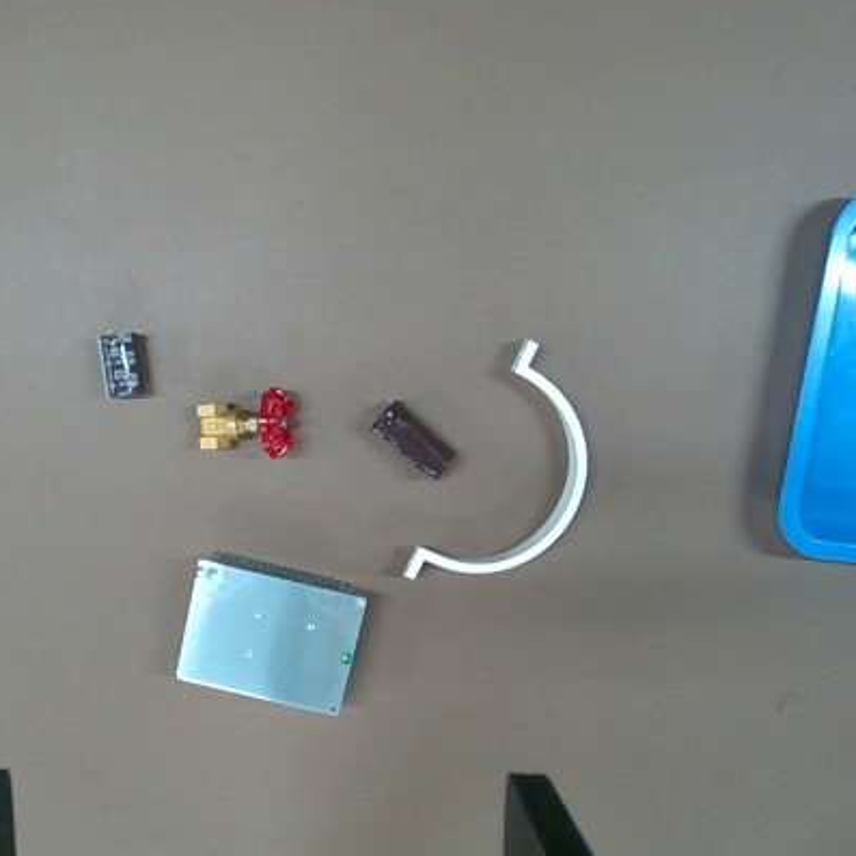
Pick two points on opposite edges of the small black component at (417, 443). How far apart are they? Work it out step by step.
Actual size ≈ 6.3 cm
Endpoints: (381, 411), (445, 467)
Size in pixels = √((445 - 381)² + (467 - 411)²) = 85 px
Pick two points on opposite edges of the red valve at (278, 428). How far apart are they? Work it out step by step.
Actual size ≈ 5.0 cm
Endpoints: (278, 389), (278, 458)
Size in pixels = 458 - 389 = 69 px
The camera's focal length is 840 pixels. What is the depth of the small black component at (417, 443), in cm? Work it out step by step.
Depth = focal length · actual size / size in pixels = 840 · 6.3 / 85 = 62.3 cm
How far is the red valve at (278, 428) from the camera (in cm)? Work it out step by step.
Depth = focal length · actual size / size in pixels = 840 · 5.0 / 69 = 60.9 cm
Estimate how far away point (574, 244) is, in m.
0.613
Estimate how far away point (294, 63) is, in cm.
60.3
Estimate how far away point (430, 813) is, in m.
0.694
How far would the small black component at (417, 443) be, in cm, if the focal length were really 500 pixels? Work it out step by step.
Depth = focal length · actual size / size in pixels = 500 · 6.3 / 85 = 37.1 cm
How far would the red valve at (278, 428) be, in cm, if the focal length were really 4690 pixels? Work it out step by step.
Depth = focal length · actual size / size in pixels = 4690 · 5.0 / 69 = 339.9 cm
